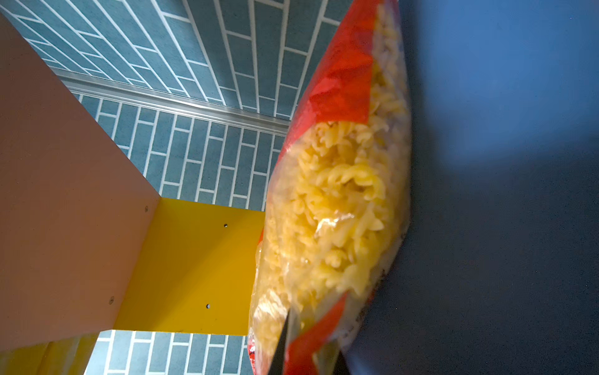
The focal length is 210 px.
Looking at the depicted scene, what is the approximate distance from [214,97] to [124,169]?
268 millimetres

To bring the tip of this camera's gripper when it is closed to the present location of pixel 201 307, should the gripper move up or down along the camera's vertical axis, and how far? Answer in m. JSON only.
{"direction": "down", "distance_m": 0.118}

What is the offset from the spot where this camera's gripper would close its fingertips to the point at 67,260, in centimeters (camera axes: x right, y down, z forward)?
(-24.5, 1.2, 12.5)

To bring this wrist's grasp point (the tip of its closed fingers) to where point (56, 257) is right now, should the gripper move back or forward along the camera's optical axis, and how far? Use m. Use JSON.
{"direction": "forward", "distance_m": 0.112}

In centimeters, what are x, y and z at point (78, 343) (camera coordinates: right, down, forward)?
(-28.0, 17.0, 26.1)

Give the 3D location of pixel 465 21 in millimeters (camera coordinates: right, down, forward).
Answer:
(50, -51, 66)

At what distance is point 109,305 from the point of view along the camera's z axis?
0.294m

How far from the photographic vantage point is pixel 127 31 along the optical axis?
320 millimetres

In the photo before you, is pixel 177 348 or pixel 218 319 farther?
pixel 177 348

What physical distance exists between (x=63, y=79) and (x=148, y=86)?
0.178m

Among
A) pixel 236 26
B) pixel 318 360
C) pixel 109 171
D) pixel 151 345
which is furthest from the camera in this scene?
pixel 151 345

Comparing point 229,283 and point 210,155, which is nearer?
point 229,283

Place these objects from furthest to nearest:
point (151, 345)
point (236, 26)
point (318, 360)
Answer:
1. point (151, 345)
2. point (236, 26)
3. point (318, 360)

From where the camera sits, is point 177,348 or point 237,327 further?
point 177,348

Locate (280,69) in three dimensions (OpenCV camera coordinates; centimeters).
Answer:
(-4.0, -19.8, 35.5)

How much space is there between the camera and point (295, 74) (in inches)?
14.22

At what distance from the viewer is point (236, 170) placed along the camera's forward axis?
0.544m

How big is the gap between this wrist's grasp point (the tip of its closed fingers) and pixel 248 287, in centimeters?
30.5

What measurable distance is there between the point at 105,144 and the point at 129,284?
8.14 inches

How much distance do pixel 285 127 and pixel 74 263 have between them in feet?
1.458

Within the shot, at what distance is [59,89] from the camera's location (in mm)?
190

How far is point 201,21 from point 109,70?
1.019ft

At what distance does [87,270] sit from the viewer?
247mm

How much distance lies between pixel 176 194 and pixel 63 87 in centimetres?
34.6

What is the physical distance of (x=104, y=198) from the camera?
0.258 metres

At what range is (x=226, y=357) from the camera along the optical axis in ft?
1.695

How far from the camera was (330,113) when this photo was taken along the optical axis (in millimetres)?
78
